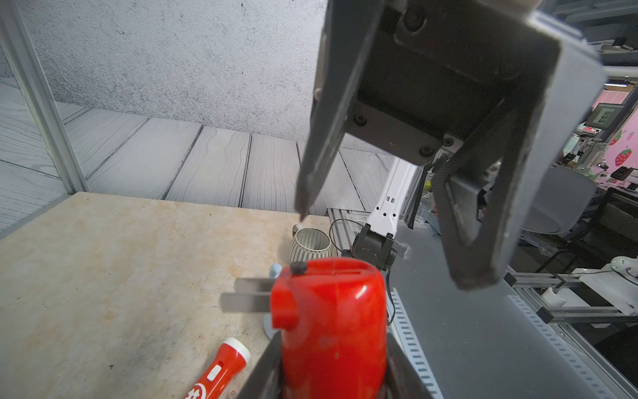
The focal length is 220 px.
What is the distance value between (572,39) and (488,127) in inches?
1.27

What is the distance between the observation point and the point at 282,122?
633 millimetres

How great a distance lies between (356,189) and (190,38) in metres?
0.586

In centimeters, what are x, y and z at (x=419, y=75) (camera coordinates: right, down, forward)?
(4.2, -5.8, 10.1)

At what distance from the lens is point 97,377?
29.7 cm

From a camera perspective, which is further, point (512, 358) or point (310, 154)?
point (512, 358)

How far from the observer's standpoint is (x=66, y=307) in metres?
0.358

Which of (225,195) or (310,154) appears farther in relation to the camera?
(225,195)

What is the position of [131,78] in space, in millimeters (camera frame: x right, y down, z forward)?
(-464, -295, 529)

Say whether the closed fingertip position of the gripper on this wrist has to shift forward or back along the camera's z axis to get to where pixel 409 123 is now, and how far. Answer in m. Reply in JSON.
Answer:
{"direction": "forward", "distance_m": 0.020}

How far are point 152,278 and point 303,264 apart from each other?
1.621 feet

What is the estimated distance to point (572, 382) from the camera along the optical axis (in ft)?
1.429

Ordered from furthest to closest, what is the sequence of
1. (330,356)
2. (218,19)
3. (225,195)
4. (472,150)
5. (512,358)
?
1. (225,195)
2. (218,19)
3. (512,358)
4. (472,150)
5. (330,356)

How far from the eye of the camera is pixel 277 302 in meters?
0.067

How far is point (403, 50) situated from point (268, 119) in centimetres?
58.9

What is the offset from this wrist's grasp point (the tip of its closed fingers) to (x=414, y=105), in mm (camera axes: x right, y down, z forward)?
(44, -100, 17)

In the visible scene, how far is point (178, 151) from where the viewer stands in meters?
0.617

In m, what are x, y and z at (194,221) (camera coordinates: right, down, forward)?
(-0.345, 0.026, 0.582)

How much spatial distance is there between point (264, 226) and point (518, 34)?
0.606 m

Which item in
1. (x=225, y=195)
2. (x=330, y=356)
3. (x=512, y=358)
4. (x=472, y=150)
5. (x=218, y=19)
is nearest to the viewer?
(x=330, y=356)

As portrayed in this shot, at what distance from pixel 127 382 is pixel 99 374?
0.040m

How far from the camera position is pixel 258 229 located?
60.8cm

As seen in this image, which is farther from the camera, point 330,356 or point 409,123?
point 409,123

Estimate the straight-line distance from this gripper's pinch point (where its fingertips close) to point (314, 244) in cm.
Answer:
43.6

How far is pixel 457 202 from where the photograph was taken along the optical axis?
3.69 inches

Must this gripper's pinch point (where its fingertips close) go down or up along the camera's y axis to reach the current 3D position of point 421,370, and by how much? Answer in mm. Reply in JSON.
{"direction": "down", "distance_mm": 213}

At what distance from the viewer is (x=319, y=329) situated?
0.209 feet
